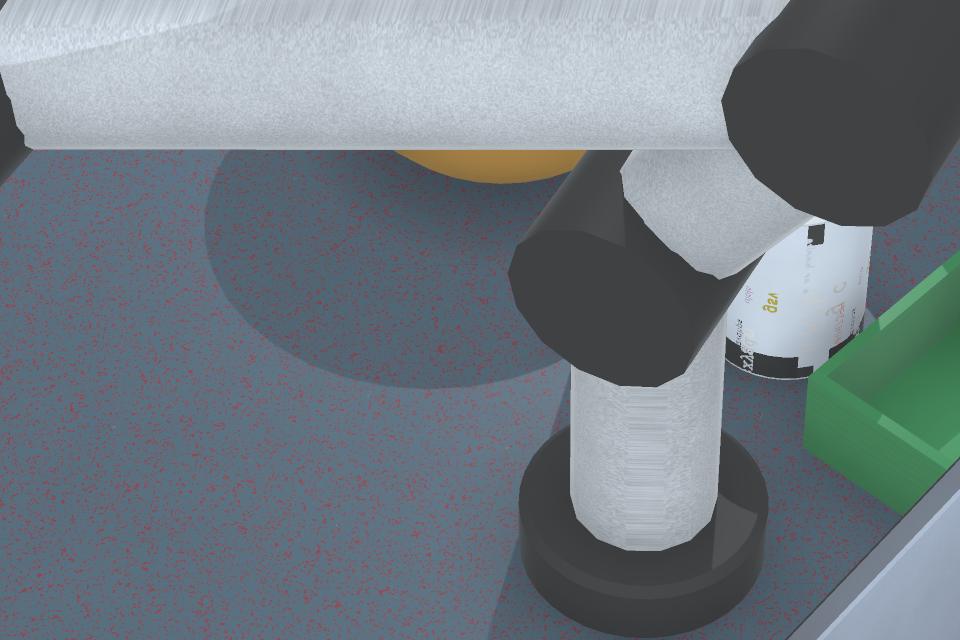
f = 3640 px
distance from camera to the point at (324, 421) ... 1.66 metres.
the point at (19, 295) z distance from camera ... 1.71 metres.
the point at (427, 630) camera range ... 1.57 metres.
